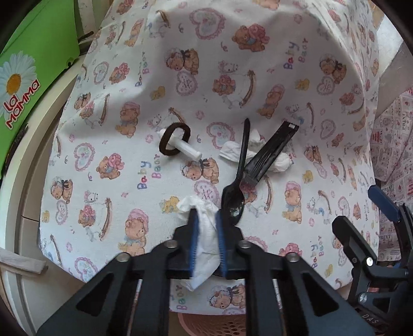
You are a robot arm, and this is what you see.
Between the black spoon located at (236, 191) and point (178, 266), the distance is 9.1 centimetres.
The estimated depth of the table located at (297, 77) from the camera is 12.4 centimetres.
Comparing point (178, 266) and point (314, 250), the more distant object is point (314, 250).
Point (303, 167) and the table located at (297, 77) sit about 11.0 centimetres from each other.
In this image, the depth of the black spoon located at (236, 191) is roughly 14.3 centimetres.
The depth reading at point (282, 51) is 10.3 centimetres.
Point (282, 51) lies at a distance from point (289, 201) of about 15.7 centimetres.
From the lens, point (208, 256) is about 10.3 centimetres away.
